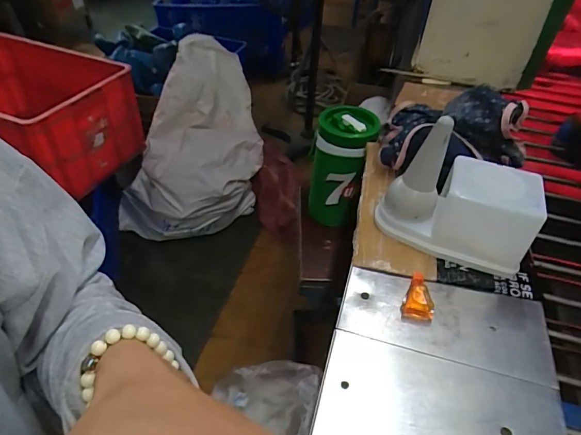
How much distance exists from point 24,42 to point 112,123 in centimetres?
44.8

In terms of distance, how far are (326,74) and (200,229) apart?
1434mm

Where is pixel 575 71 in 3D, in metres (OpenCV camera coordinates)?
(0.792, -0.407, 1.150)

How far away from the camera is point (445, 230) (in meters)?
0.534

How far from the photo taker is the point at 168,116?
4.686ft

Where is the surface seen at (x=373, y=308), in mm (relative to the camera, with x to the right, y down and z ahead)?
(100, 110, 496)

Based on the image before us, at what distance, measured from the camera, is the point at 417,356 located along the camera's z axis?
1.485 feet

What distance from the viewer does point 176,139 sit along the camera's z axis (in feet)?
4.739

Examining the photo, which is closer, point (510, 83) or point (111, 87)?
point (510, 83)

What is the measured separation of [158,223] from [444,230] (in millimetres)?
1236

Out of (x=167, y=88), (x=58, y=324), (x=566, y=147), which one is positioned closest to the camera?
(x=58, y=324)

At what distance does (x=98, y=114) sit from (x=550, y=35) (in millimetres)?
1185

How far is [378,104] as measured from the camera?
1.541 metres

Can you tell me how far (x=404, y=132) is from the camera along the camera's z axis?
25.61 inches

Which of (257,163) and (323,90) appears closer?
(257,163)

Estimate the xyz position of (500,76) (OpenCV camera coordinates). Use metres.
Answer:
(0.495, -0.333, 0.976)

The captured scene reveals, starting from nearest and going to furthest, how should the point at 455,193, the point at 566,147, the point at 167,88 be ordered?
the point at 455,193 → the point at 566,147 → the point at 167,88

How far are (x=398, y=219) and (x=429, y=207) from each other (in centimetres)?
4.6

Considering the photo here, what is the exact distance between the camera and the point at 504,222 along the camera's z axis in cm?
49.7

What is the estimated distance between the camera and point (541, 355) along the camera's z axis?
45.7 centimetres

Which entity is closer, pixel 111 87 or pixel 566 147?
pixel 566 147

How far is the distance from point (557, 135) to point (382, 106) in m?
0.736

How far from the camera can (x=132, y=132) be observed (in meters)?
1.357
